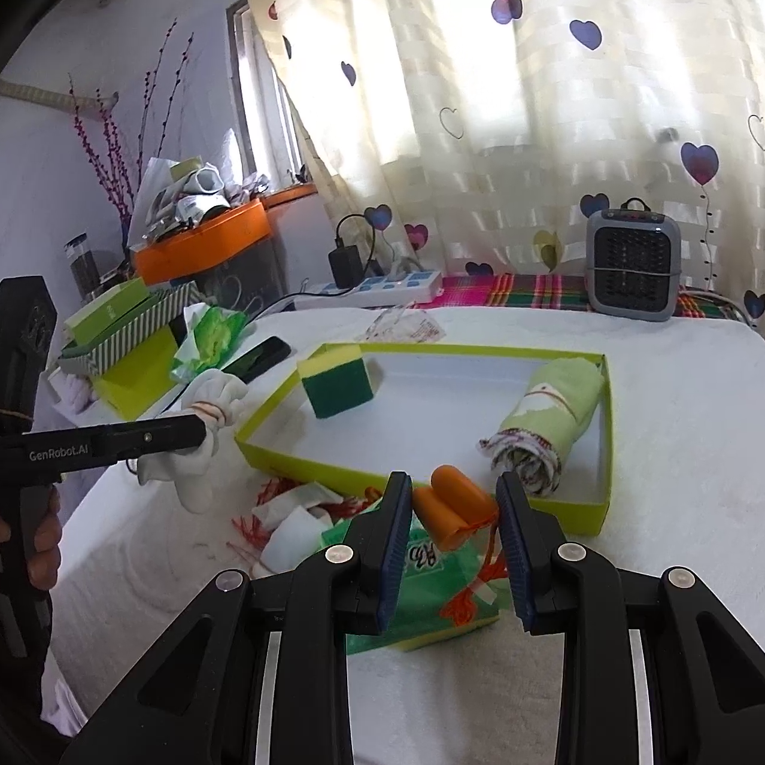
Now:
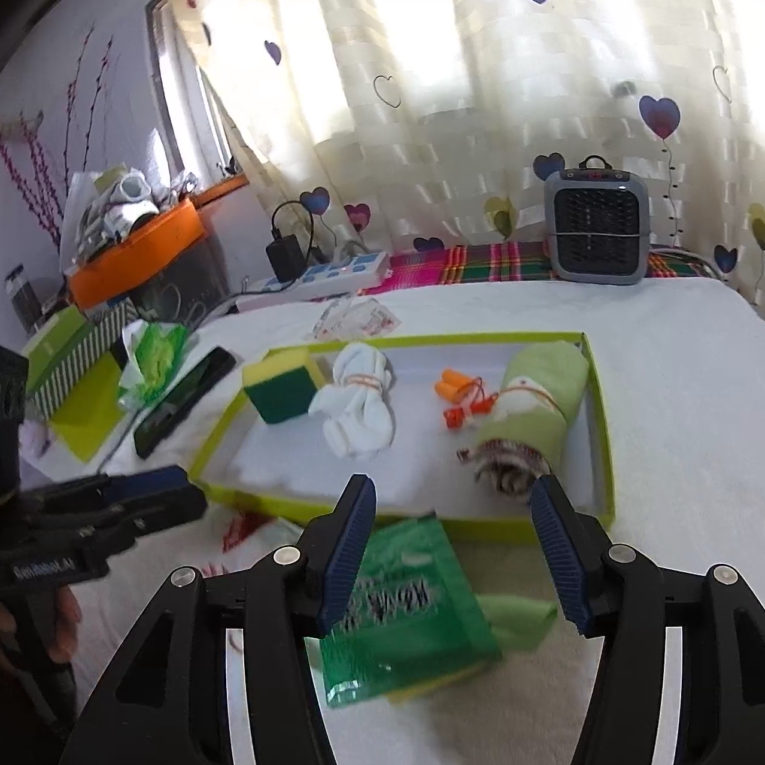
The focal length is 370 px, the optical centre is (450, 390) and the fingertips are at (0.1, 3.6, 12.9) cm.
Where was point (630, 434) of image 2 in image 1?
[637, 443]
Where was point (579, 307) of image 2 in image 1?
[608, 335]
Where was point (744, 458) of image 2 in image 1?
[742, 476]
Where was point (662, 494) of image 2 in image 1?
[659, 498]
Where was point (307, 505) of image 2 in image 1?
[340, 472]
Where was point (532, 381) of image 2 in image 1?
[551, 387]
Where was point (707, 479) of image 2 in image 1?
[704, 490]
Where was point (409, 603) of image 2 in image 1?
[419, 561]
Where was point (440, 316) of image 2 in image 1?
[482, 331]
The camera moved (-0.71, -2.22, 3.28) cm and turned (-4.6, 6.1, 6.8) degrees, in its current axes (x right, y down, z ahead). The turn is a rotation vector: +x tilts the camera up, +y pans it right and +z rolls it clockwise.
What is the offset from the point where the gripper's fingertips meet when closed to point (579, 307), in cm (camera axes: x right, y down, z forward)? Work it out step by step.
Same point in image 1: (608, 335)
Lens distortion: too large to triangulate
Depth ≈ 33.3 cm
Right of the camera ≈ 12.4 cm
Down from the camera ≈ -8.0 cm
Offset = (right, down, depth) − fingertips = (12.4, -8.0, 33.3) − (0.1, 3.6, 12.9) = (12.3, -11.6, 20.4) cm
Between the fingers? no
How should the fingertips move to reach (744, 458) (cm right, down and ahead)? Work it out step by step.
Same point in image 1: (742, 476)
Lens distortion: significant, but it mostly cancels in the depth
Without the rotation = (742, 476) rotated by (4.6, -6.1, -6.8) degrees = (686, 410)
Shift in x = 686 − 744 = -58 px
Pixels from centre = 686 − 450 = 236 px
Depth = (focal length × move right − pixels from centre × move ahead) ÷ shift = (370 × (-0.71) − 236 × 3.28) ÷ (-58) = (-262.7 − 774.08) ÷ (-58) = -1036.78 ÷ (-58) = 17.9 cm
Right of the camera ≈ 19.0 cm
Down from the camera ≈ 4.4 cm
Offset = (right, down, depth) − fingertips = (19.0, 4.4, 17.9) − (0.1, 3.6, 12.9) = (18.9, 0.8, 5.0) cm
Between the fingers? no
